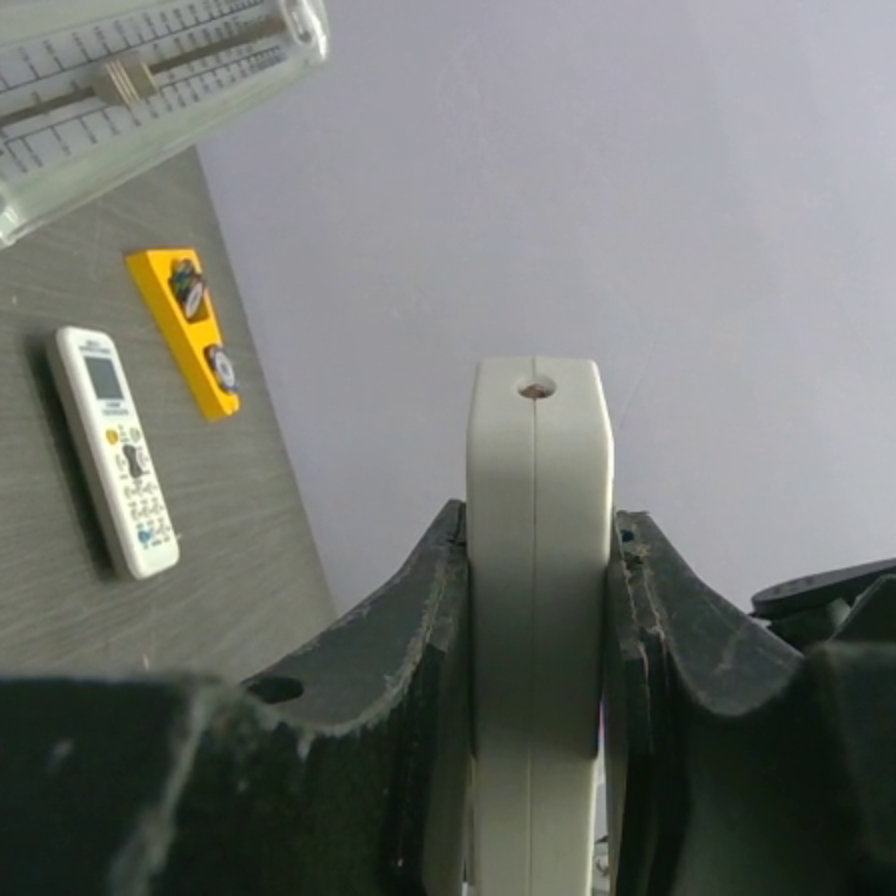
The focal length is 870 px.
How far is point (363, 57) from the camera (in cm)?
84.8
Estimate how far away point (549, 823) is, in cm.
13.0
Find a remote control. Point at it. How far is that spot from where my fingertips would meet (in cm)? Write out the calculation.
Where the fingertips would meet: at (549, 525), depth ≈ 14.9 cm
Remote control: at (93, 387), depth ≈ 43.2 cm
Ahead = object depth − fingertip depth = 43.2 − 14.9 = 28.3 cm
Right of the fingertips ≈ -23.6 cm
Down from the fingertips ≈ -3.4 cm
Total distance = √(ahead² + right² + down²) = √(28.3² + (-23.6)² + (-3.4)²) = 37.0 cm
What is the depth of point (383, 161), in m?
0.846
